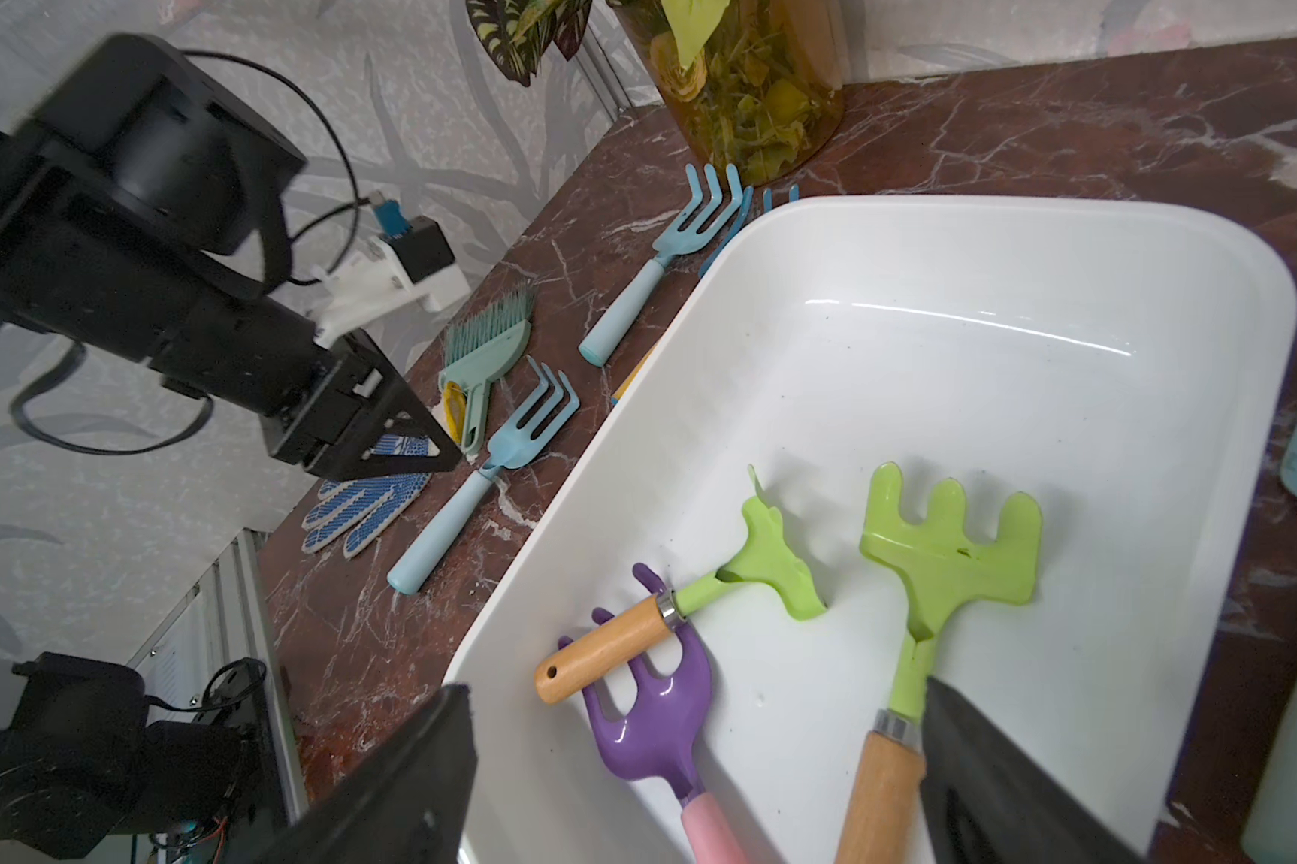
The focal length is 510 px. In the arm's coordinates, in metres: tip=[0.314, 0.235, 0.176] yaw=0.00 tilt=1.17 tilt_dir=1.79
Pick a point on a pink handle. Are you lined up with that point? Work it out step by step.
Pink handle: at (709, 834)
Spot straight below the gripper: (864, 771)
Error right in the image ≈ -0.068 m
Error up in the image ≈ -0.019 m
Image right, in the arm's axes = (cos(yaw), sin(yaw)) = (cos(0.00), sin(0.00)) = (1.000, 0.000)
Image up, in the arm's axes = (-sin(yaw), cos(yaw)) = (0.000, 1.000)
Move = error right × image right + error up × image up = -0.068 × (1.000, 0.000) + (-0.019) × (0.000, 1.000) = (-0.068, -0.019) m
Goal = tip + move = (0.314, 0.235) + (-0.068, -0.019) = (0.246, 0.216) m
Distance to move = √((-0.068)² + (-0.019)²) = 0.071 m
Lined up (within 0.02 m)? 0.071 ≥ 0.02, so no
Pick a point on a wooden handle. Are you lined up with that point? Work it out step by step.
Wooden handle: at (634, 630)
Spot straight below the gripper: (864, 771)
Error right in the image ≈ -0.107 m
Error up in the image ≈ 0.060 m
Image right, in the arm's axes = (cos(yaw), sin(yaw)) = (cos(0.00), sin(0.00)) = (1.000, 0.000)
Image up, in the arm's axes = (-sin(yaw), cos(yaw)) = (0.000, 1.000)
Move = error right × image right + error up × image up = -0.107 × (1.000, 0.000) + 0.060 × (0.000, 1.000) = (-0.107, 0.060) m
Goal = tip + move = (0.314, 0.235) + (-0.107, 0.060) = (0.207, 0.295) m
Distance to move = √((-0.107)² + 0.060²) = 0.123 m
Lined up (within 0.02 m)? 0.123 ≥ 0.02, so no
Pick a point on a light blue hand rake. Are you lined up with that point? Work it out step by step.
Light blue hand rake: at (514, 445)
Spot straight below the gripper: (864, 771)
Error right in the image ≈ -0.251 m
Error up in the image ≈ 0.224 m
Image right, in the arm's axes = (cos(yaw), sin(yaw)) = (cos(0.00), sin(0.00)) = (1.000, 0.000)
Image up, in the arm's axes = (-sin(yaw), cos(yaw)) = (0.000, 1.000)
Move = error right × image right + error up × image up = -0.251 × (1.000, 0.000) + 0.224 × (0.000, 1.000) = (-0.251, 0.224) m
Goal = tip + move = (0.314, 0.235) + (-0.251, 0.224) = (0.063, 0.459) m
Distance to move = √((-0.251)² + 0.224²) = 0.336 m
Lined up (within 0.02 m)? 0.336 ≥ 0.02, so no
